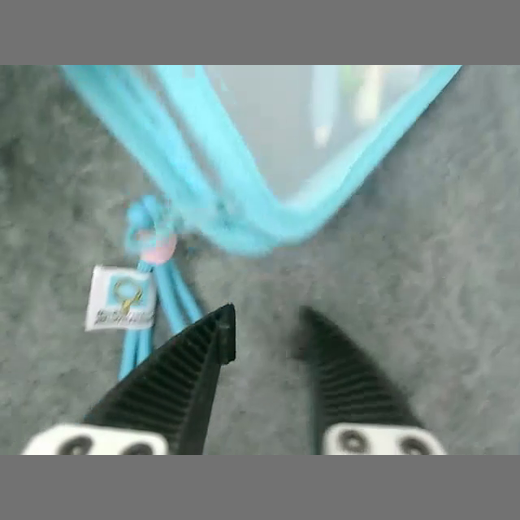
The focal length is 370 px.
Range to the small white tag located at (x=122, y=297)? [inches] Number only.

6.7

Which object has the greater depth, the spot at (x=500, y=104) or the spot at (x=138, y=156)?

spot at (x=500, y=104)

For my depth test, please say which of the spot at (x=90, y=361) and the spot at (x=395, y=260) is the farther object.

spot at (x=395, y=260)

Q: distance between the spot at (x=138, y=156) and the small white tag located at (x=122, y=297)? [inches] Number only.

2.6

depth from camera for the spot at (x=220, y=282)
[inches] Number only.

7.2

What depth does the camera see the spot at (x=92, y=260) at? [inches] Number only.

6.6

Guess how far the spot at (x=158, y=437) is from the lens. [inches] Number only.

2.9

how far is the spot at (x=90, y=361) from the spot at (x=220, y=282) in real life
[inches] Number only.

2.7

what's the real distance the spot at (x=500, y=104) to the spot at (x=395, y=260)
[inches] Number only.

4.7

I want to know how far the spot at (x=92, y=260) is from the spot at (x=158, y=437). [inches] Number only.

4.6

